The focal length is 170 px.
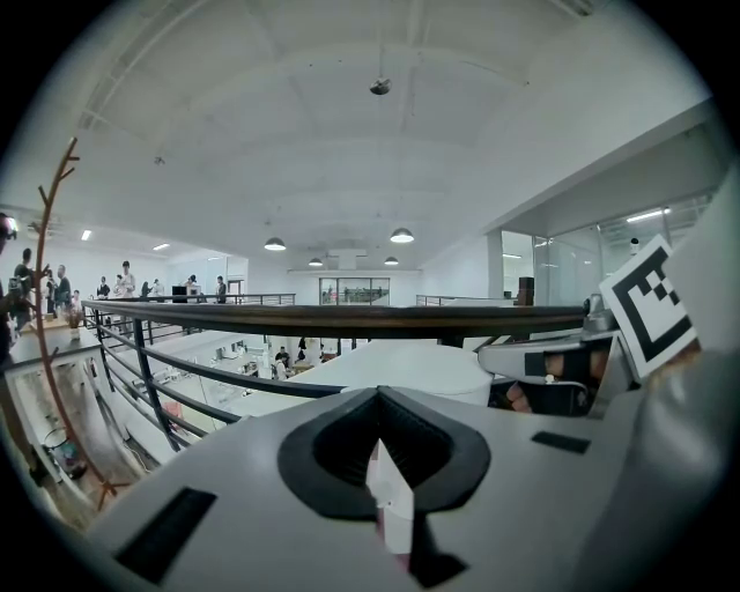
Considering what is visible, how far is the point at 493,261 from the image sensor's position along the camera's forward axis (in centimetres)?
282.1

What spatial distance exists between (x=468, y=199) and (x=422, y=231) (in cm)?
222.6

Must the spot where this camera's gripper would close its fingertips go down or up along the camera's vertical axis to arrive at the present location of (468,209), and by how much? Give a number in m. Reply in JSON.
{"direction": "up", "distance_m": 1.720}

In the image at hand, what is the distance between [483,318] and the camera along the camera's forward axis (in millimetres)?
392

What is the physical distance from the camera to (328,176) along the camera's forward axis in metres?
3.038

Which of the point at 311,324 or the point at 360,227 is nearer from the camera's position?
the point at 311,324

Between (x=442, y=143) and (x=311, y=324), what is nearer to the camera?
(x=311, y=324)

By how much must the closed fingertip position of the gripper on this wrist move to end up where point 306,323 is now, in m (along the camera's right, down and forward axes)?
(-0.168, 0.003, 0.292)

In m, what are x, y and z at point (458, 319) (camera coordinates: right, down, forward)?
(0.201, 0.048, 0.394)

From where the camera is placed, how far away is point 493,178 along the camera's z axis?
6.485 ft

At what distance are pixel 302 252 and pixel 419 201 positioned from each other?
425.0cm

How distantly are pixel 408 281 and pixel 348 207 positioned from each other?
3560mm

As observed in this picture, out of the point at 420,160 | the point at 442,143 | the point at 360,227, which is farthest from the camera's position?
the point at 360,227

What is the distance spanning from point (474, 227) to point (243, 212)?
519.8 cm

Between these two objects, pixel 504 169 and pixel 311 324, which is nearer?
pixel 311 324

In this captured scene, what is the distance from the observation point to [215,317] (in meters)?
0.408

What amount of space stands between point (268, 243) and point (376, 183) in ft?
9.198

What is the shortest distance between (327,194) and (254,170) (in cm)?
162.4

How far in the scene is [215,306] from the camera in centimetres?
41.6

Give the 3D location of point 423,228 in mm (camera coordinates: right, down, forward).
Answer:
(1455, -2086, 4818)

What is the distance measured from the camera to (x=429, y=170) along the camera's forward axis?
2.855 metres

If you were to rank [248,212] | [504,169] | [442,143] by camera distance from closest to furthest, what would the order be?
1. [504,169]
2. [442,143]
3. [248,212]

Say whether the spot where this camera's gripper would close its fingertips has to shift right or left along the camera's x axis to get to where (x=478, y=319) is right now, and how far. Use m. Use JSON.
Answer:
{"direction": "right", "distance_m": 0.247}

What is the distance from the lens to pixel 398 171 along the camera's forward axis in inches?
116.10

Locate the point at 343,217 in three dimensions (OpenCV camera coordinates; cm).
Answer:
(-81.6, -222.2, 447.5)

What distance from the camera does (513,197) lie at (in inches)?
66.82

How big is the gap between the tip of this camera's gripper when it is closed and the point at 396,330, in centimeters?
29.2
